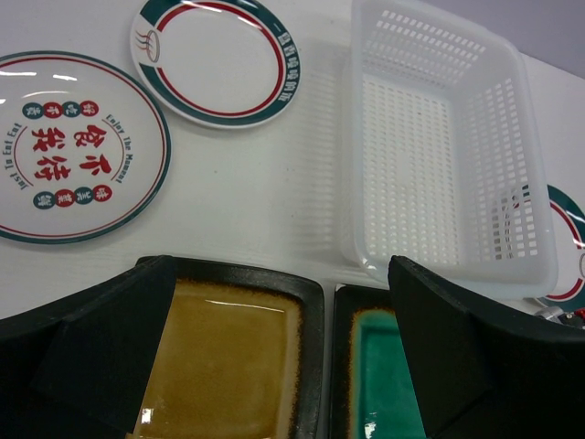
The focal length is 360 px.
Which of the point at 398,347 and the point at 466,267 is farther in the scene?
the point at 466,267

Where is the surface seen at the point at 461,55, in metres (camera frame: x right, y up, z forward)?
(0.230, 0.233, 0.488)

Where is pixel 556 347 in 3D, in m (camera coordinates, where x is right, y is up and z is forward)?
(0.041, -0.019, 0.055)

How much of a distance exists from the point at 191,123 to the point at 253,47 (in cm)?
13.9

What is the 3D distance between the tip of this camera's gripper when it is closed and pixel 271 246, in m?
0.251

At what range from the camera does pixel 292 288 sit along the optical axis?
371 millimetres

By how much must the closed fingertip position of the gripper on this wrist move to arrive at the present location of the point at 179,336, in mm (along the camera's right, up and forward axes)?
(-105, -90, 191)

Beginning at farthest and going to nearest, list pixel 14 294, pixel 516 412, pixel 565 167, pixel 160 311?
pixel 565 167
pixel 14 294
pixel 160 311
pixel 516 412

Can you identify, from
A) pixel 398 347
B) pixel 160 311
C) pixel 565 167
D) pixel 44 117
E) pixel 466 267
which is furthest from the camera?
pixel 565 167

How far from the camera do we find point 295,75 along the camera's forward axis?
0.448 meters

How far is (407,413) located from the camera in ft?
1.301

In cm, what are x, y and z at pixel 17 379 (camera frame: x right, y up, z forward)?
(-5.2, -2.9, 6.6)

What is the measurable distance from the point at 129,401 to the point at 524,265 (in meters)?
0.451

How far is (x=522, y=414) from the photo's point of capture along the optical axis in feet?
0.219

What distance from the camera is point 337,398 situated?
368 millimetres

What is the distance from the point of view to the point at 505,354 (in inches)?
2.68

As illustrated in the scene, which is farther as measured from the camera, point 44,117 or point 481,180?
point 481,180

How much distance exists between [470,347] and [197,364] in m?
0.309

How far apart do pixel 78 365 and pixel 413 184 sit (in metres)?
0.463

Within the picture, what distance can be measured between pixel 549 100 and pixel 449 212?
1.196 ft

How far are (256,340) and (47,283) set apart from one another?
0.662 ft

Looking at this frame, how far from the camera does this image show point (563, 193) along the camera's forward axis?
0.579 metres

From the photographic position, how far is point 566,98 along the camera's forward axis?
0.666m

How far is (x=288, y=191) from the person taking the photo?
423mm

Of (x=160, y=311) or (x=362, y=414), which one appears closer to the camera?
(x=160, y=311)

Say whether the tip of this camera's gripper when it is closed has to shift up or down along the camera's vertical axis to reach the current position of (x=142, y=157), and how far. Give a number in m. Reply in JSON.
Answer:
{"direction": "up", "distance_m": 0.087}

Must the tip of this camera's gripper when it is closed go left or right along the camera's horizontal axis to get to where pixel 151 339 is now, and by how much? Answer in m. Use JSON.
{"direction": "left", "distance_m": 0.045}
